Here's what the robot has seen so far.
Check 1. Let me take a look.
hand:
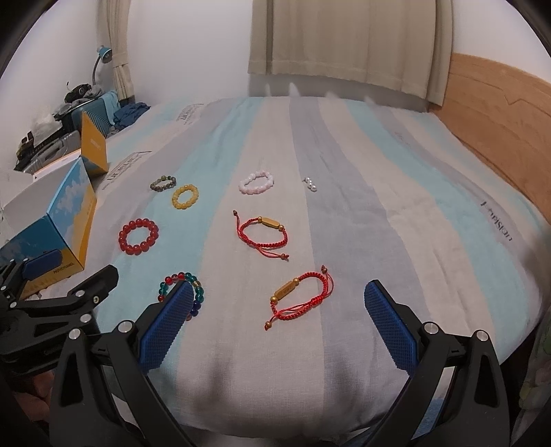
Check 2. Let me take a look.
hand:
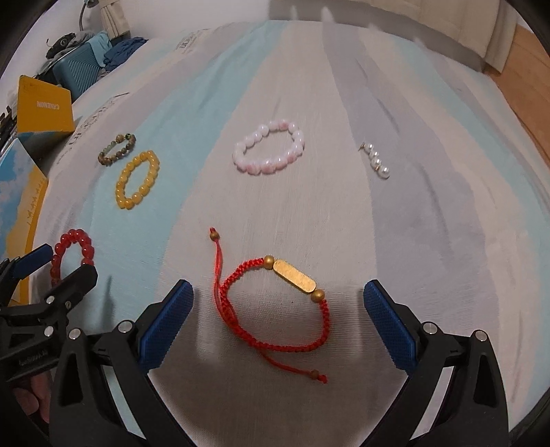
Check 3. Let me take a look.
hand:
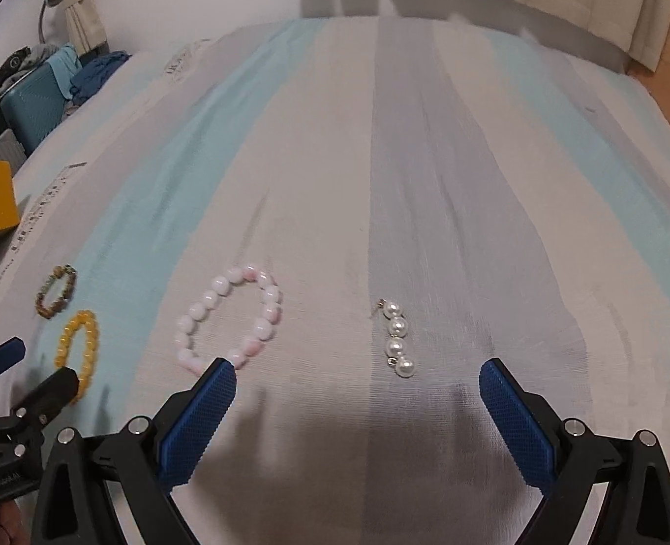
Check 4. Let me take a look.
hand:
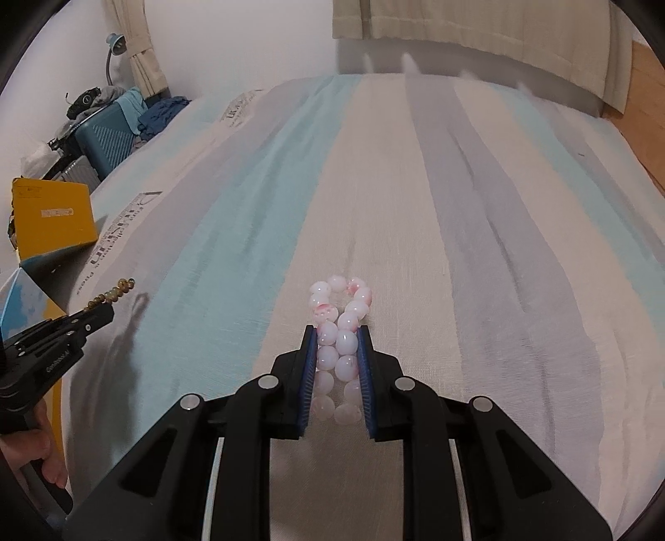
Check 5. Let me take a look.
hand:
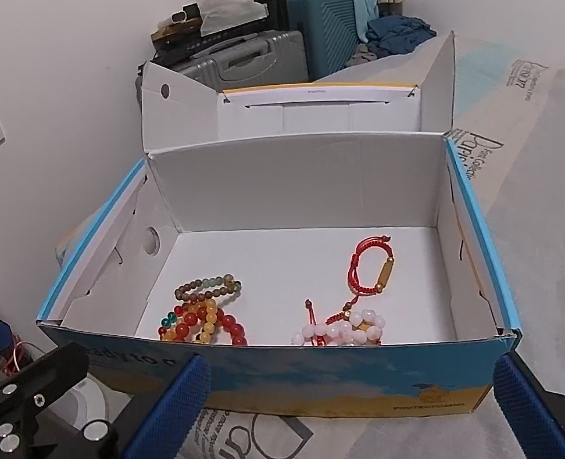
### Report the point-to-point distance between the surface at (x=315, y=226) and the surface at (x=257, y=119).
Close to 264 millimeters.

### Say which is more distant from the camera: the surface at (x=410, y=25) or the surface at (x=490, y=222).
I think the surface at (x=410, y=25).

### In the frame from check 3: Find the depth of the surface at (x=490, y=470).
Approximately 115 millimeters.

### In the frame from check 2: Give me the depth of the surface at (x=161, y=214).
Maybe 154 millimeters.

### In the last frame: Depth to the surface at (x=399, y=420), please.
It's 235 millimeters away.

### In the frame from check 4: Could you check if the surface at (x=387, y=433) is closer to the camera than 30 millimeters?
No

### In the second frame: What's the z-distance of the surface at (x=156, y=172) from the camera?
Somewhere near 176 millimeters.

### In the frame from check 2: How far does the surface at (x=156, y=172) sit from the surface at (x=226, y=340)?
163 millimeters or so.

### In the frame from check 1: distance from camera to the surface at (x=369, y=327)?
It's about 196 millimeters away.

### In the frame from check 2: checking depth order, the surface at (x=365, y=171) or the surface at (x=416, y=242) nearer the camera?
The closer one is the surface at (x=416, y=242).

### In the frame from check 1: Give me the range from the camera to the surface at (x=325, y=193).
382 millimeters.

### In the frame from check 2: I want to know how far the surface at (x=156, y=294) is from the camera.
That's 122 millimeters.

